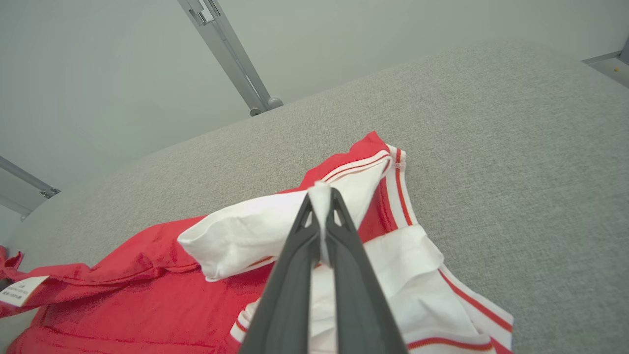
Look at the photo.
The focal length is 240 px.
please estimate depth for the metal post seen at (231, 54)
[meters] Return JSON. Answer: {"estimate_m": 0.590}
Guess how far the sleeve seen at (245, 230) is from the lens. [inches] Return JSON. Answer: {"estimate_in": 5.3}
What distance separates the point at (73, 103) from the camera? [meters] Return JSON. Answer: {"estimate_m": 0.672}
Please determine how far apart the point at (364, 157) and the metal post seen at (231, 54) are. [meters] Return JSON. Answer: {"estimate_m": 0.560}
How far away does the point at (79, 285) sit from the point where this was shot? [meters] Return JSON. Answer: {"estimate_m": 0.217}
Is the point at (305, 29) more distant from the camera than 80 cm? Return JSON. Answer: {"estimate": false}
